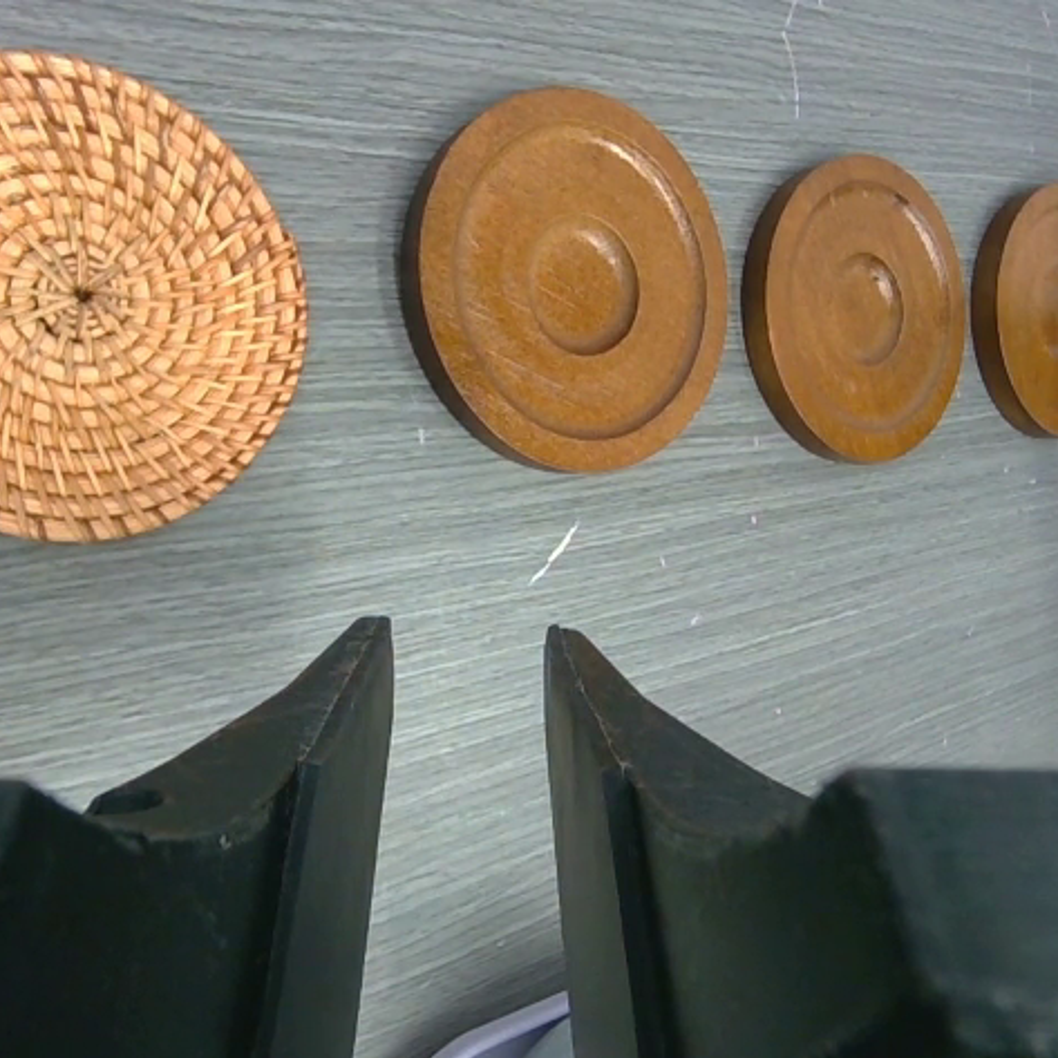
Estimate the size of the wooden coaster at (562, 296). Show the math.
Real span ≈ 10.6 cm
Opposite edges: (564, 88), (564, 468)
Span in pixels = 468 - 88 = 380 px
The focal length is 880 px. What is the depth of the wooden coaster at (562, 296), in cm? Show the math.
Depth = focal length * real span / span in pixels = 880 * 10.6 / 380 = 24.5 cm
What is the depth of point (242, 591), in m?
0.221
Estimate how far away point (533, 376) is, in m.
0.247
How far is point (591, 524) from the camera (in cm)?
27.1
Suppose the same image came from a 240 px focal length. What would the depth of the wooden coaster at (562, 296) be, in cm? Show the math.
Depth = focal length * real span / span in pixels = 240 * 10.6 / 380 = 6.7 cm
